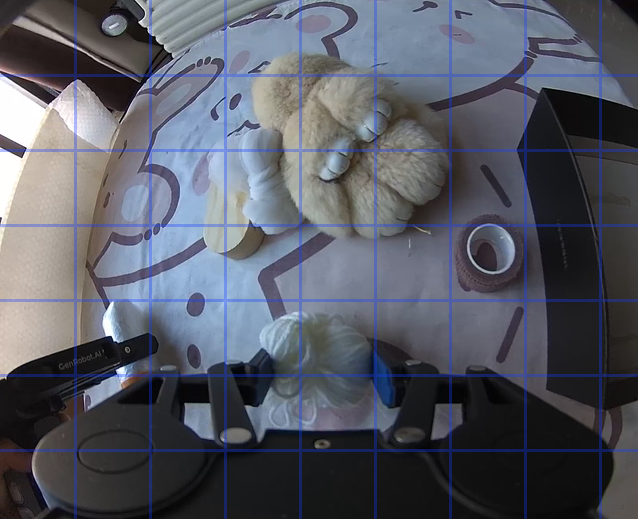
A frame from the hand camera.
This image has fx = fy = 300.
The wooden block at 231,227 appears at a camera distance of 21 cm.
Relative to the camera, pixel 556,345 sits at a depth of 14 cm.
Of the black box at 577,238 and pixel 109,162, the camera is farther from pixel 109,162.
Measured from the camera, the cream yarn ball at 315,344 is 13 cm away.
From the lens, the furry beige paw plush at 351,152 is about 16 cm away.
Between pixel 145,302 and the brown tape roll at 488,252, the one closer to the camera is the brown tape roll at 488,252.
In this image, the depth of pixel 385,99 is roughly 15 cm.
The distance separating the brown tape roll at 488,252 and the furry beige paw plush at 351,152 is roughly 11 cm.
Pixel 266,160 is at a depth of 18 cm.
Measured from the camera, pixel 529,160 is 16 cm away.
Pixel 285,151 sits 17 cm from the camera.
